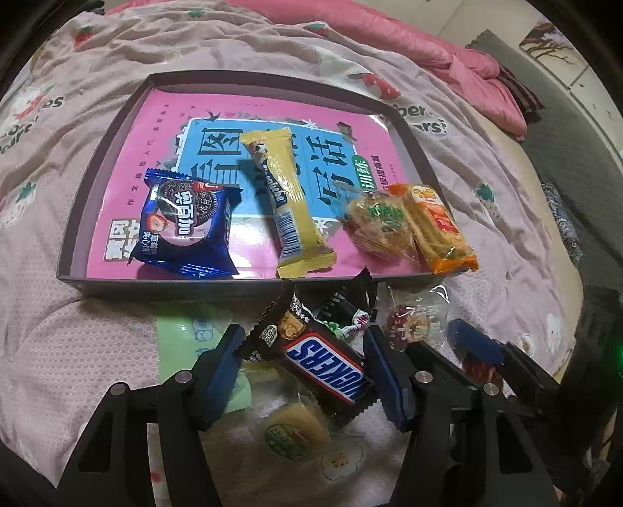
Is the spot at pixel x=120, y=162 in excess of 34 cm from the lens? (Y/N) N.
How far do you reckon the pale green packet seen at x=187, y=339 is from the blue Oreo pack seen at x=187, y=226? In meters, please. About 0.064 m.
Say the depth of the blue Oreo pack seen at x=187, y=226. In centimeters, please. It's 11.9 cm away.
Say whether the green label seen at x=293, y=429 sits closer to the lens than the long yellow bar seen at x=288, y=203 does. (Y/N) Y.
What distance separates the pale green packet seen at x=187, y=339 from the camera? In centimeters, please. The pale green packet seen at x=187, y=339 sits about 12.3 cm away.
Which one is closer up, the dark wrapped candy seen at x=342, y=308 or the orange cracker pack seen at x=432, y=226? Closer: the dark wrapped candy
